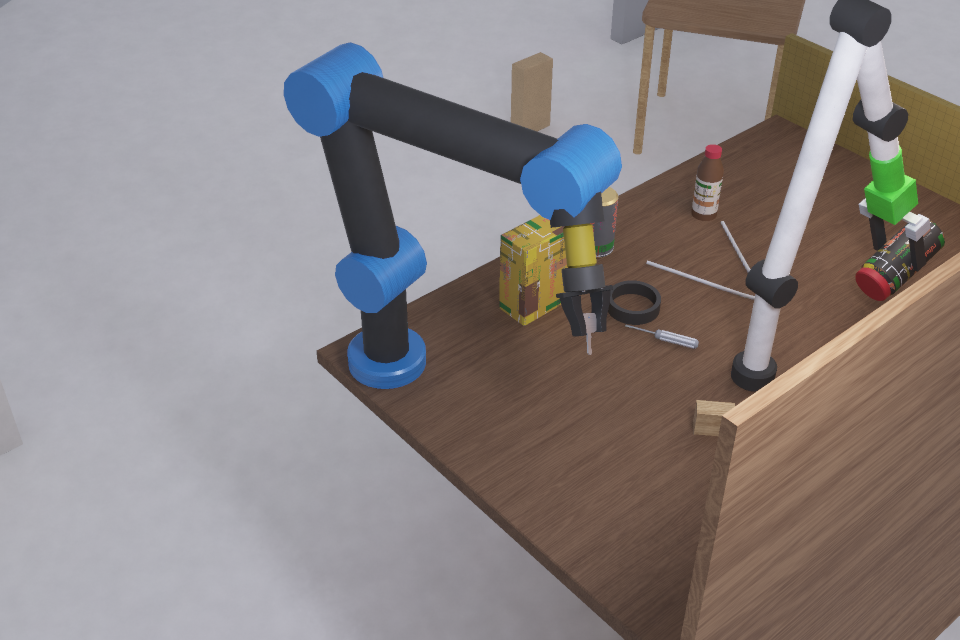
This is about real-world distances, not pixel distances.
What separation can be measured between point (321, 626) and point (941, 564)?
1165mm

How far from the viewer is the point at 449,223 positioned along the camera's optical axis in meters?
3.391

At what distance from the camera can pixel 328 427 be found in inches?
108.60

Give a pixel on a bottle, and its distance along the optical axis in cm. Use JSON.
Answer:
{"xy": [708, 185], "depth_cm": 218.4}

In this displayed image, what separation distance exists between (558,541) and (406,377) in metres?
0.388

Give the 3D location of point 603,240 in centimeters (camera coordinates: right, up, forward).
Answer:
(22.2, 14.3, 211.5)

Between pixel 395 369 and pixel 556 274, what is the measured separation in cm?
32.8

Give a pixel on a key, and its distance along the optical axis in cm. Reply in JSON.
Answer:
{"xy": [589, 328], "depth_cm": 160.1}

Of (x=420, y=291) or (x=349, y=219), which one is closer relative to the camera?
(x=349, y=219)

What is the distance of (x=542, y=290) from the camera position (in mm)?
1981

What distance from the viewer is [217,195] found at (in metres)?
3.499

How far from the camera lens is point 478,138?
157.2 cm

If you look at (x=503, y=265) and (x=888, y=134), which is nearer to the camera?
(x=888, y=134)

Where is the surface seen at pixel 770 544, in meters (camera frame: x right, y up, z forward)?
(0.347, -0.268, 1.406)

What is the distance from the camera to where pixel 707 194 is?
7.208 feet

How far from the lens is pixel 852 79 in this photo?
5.145 ft

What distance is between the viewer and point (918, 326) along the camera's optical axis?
53.81 inches

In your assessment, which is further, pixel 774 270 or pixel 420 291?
pixel 420 291

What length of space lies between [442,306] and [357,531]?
70.5 centimetres
